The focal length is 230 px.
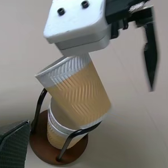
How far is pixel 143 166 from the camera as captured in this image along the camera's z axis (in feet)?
1.340

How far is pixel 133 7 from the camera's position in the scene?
16.4cm

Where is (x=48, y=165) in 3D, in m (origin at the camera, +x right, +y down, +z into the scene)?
(-0.059, 0.135, 0.364)

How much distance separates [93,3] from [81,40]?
28 mm

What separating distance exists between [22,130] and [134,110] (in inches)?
16.01

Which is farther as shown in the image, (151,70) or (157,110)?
(157,110)

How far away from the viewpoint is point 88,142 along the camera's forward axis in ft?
1.331

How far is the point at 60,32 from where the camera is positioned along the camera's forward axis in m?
0.161

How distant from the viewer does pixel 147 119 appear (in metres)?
0.470

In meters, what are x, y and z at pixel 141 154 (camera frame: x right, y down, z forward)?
(0.111, 0.135, 0.422)

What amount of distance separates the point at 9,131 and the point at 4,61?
0.404 m

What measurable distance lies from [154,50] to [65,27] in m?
0.097

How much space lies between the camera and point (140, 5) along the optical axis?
0.551 feet

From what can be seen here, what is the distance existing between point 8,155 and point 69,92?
163 mm

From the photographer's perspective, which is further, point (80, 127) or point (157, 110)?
point (157, 110)

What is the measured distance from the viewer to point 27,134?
0.322 ft

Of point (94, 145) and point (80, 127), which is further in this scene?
point (94, 145)

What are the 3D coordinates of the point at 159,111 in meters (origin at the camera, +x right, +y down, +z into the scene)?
(0.167, 0.060, 0.491)

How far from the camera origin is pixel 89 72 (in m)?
0.238

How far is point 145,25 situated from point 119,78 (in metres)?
0.318

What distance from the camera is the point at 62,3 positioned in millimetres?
180
